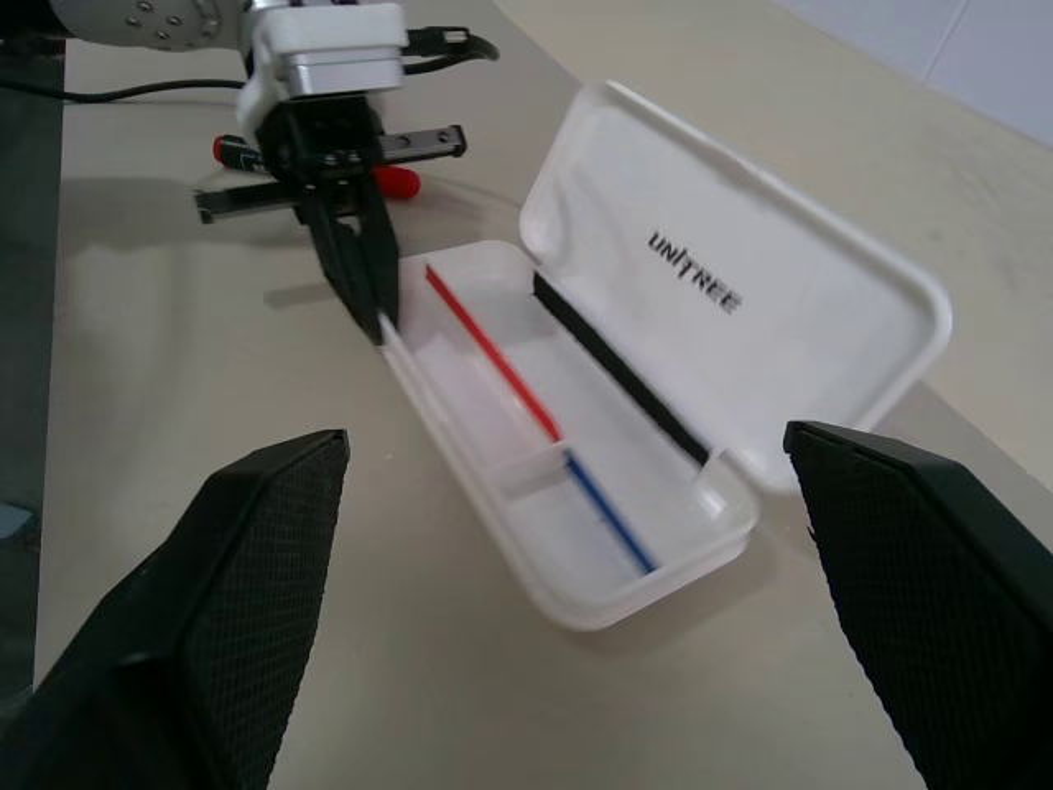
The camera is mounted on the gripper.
The real-world width of the lid at (754, 308) is close to 3.8in.
Seen from the camera, the lid at (754, 308) lies at a depth of 9.5in.
